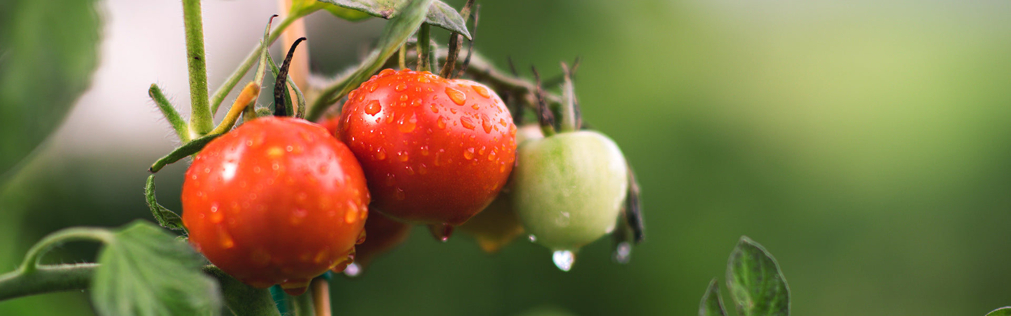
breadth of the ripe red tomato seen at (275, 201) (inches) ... 1.7
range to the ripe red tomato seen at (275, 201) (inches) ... 6.3
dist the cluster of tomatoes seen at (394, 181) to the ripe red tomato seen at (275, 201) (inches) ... 1.5
